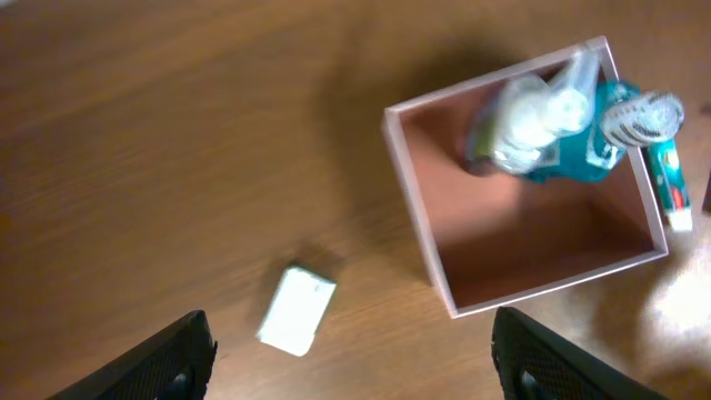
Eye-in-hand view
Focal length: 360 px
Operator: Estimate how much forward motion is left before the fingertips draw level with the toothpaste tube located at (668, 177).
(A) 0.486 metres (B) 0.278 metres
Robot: (B)
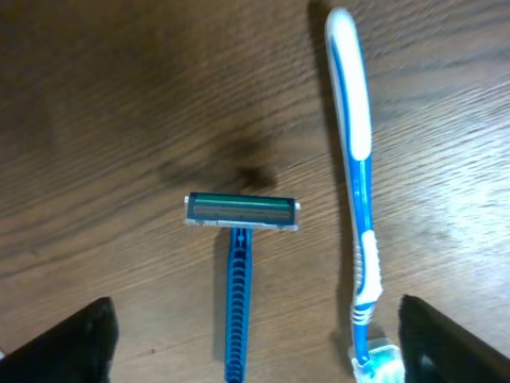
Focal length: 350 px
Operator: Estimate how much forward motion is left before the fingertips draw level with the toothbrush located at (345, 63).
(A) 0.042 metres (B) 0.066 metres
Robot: (A)
